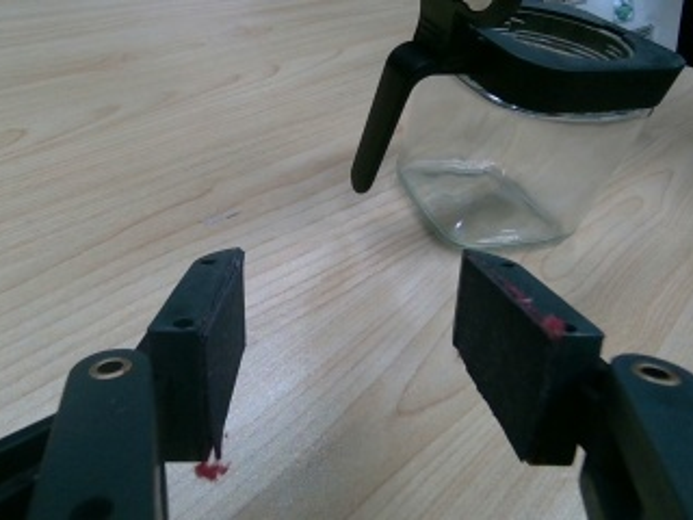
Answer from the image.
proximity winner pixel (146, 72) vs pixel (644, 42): pixel (644, 42)
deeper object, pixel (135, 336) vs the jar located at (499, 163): the jar located at (499, 163)
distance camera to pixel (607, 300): 201 mm
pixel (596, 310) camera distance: 196 mm
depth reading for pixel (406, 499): 129 mm
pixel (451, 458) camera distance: 139 mm
